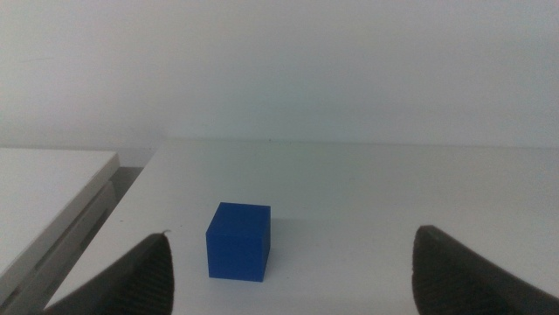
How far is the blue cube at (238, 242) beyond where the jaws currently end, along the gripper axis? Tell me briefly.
8 inches in the pointing direction.

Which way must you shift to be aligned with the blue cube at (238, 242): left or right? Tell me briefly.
I'd say left.

